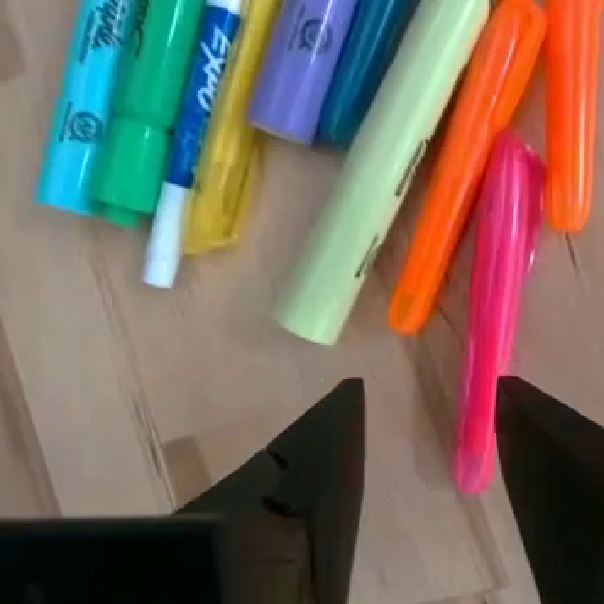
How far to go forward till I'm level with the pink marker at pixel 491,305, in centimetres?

3.1 cm.

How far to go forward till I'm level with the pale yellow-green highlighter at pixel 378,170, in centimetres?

4.3 cm.

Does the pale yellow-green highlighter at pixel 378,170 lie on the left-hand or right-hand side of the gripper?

Left.

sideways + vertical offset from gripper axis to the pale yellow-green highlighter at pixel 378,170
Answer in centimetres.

1.2 cm to the left / 4.0 cm up.

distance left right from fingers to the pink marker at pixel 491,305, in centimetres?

1.6 cm to the right.

